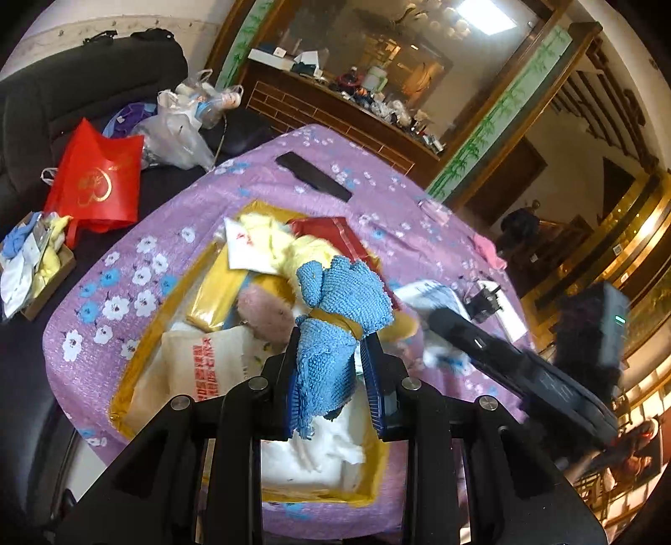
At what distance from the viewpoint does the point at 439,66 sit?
991 mm

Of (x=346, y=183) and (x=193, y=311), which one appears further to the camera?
(x=346, y=183)

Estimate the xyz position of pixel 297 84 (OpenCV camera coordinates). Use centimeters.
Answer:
(-17.3, -95.9, 103.7)

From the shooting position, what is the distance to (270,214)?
31.5 centimetres

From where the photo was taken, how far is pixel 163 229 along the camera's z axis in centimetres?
23.6

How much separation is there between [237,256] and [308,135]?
546 millimetres

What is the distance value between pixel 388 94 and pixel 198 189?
131.7cm

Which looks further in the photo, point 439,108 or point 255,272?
point 439,108

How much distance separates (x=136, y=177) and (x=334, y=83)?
1.069 m

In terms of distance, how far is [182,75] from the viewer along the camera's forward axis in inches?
31.18

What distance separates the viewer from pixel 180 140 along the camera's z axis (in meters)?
0.714

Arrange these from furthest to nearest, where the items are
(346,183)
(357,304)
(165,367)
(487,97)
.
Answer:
1. (487,97)
2. (346,183)
3. (165,367)
4. (357,304)

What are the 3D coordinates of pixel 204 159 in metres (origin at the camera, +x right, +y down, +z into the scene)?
(-0.473, -0.429, 0.809)

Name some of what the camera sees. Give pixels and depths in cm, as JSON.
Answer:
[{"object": "yellow box", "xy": [139, 369], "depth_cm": 13.2}, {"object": "blue towel", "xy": [330, 369], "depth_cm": 9.6}, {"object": "cloth", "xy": [125, 293], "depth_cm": 17.5}]

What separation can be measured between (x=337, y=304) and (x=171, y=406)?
7.6 cm

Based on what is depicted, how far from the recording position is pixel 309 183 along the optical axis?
1.471 ft

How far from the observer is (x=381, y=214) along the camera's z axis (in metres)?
0.532

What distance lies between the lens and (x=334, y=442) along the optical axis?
158mm
